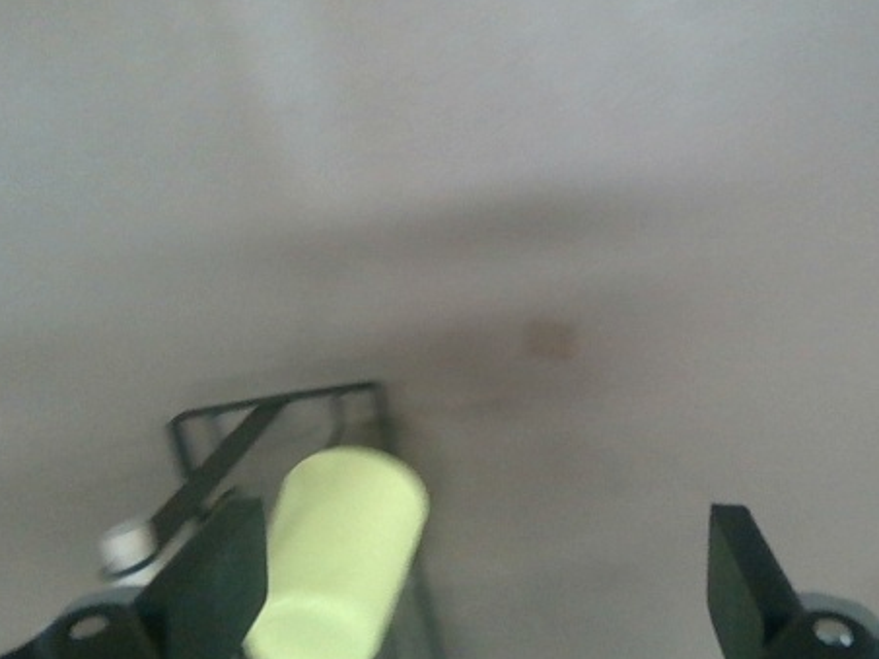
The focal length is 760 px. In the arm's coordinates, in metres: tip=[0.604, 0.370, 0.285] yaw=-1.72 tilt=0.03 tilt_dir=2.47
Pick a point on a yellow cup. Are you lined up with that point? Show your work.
Yellow cup: at (351, 510)
Spot straight below the gripper: (528, 277)
Gap right in the image: about -0.070 m
Gap up in the image: about -0.069 m
Image right, in the arm's axes = (cos(yaw), sin(yaw)) = (cos(-1.72), sin(-1.72)) = (-0.149, -0.989)
Image up, in the arm's axes = (-sin(yaw), cos(yaw)) = (0.989, -0.149)
Move = gap right * image right + gap up * image up = -0.070 * (-0.149, -0.989) + (-0.069) * (0.989, -0.149) = (-0.058, 0.080) m
New position = tip + move = (0.604, 0.370) + (-0.058, 0.080) = (0.546, 0.450) m
Distance to move = sqrt((-0.058)^2 + 0.080^2) = 0.099 m
Lined up (within 0.02 m)? 0.099 >= 0.02, so no
